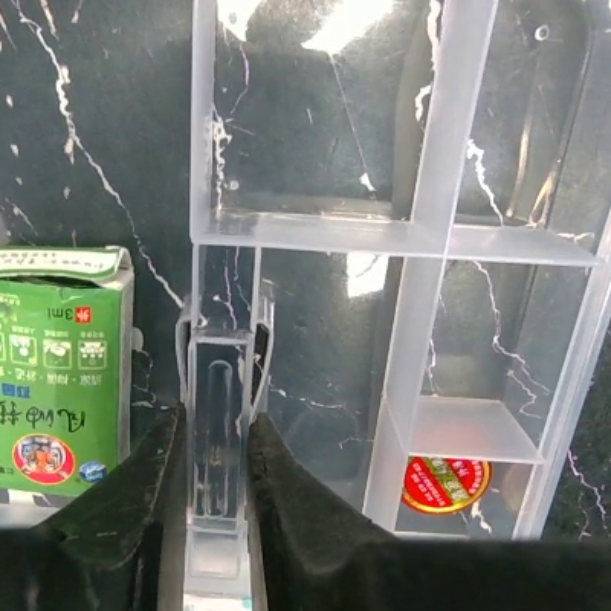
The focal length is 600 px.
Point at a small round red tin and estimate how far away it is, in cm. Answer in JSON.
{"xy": [446, 481], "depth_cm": 15.7}
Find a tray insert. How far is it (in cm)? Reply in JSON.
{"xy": [420, 235], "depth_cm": 13.3}
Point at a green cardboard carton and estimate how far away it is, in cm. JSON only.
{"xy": [51, 365], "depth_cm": 12.1}
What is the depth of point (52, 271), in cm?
11.9
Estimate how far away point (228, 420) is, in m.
0.137
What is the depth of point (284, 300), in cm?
14.8
